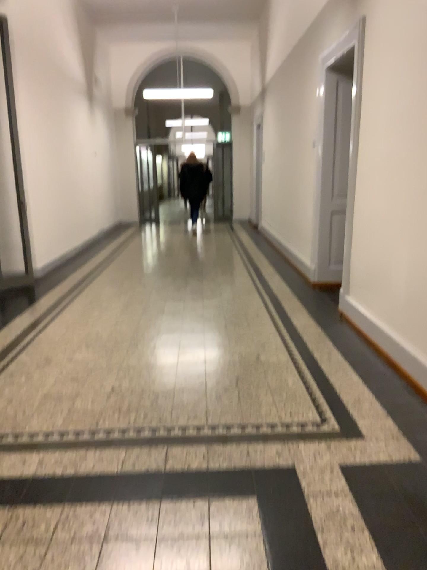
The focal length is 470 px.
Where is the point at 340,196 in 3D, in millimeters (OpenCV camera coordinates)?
(1288, -834, 4773)

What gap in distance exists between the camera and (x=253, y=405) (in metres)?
2.75

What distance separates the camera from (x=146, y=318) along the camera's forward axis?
4.44 metres

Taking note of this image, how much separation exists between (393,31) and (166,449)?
302cm

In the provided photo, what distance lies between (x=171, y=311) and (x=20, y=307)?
1663mm

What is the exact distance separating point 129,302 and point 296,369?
2.31m

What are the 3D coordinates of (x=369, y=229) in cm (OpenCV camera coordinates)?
(120, -38, 362)

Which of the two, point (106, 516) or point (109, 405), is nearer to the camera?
point (106, 516)

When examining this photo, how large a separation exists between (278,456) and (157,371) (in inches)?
48.0

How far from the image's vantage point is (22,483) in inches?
83.3

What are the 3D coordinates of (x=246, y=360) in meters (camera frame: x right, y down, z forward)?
(0.25, 0.59, 3.39)

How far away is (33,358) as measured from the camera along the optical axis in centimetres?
351

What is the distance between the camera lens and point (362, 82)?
3.75 metres

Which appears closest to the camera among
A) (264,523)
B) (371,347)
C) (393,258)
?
(264,523)

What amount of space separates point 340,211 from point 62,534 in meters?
3.96

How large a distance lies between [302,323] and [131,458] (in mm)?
2279

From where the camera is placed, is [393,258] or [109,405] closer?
[109,405]

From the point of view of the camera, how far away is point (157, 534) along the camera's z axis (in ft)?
5.82

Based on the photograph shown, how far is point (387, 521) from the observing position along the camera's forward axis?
1821mm

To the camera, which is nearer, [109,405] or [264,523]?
[264,523]

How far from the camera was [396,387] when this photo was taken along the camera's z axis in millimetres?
2895

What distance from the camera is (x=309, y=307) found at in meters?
4.59

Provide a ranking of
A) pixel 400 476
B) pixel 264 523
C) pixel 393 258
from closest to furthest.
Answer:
pixel 264 523
pixel 400 476
pixel 393 258
